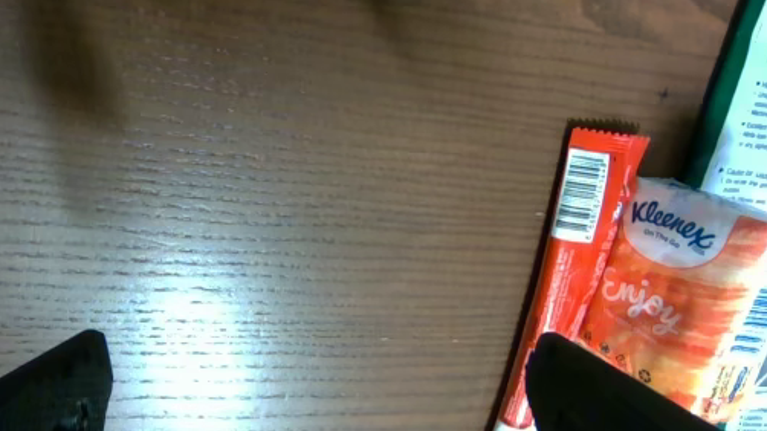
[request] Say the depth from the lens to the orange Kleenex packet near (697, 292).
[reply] It's about 167 millimetres away.
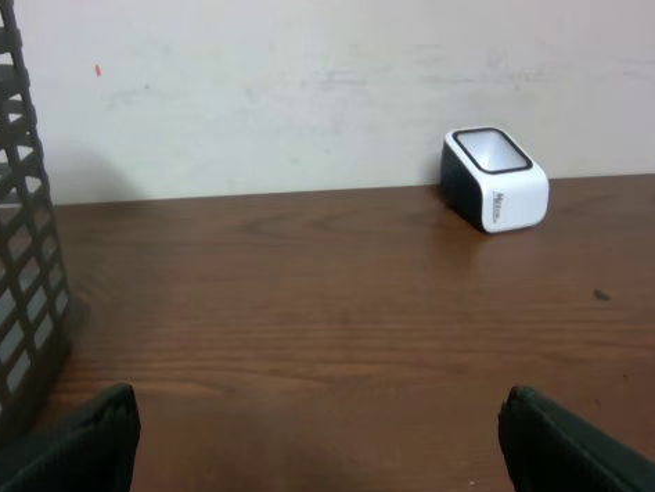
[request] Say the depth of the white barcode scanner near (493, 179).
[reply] It's about 483 millimetres away.
